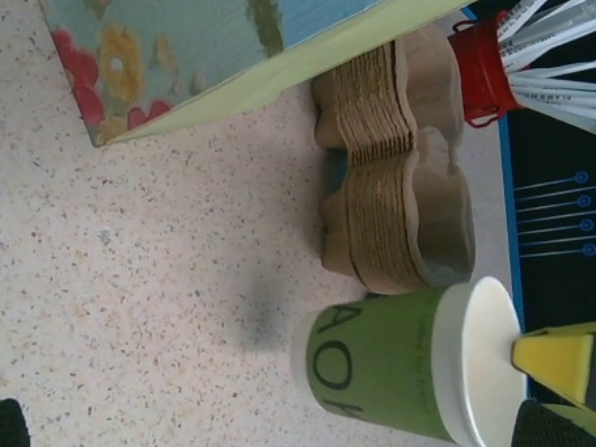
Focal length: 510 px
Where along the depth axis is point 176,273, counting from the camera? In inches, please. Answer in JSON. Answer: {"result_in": 12}
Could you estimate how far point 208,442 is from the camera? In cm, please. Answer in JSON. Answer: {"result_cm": 31}
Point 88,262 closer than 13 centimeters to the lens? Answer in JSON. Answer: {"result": false}
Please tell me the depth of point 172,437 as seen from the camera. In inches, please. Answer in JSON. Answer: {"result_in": 12}
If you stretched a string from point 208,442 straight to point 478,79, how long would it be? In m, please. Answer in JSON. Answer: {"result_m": 0.41}
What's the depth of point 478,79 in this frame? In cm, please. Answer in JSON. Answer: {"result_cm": 51}
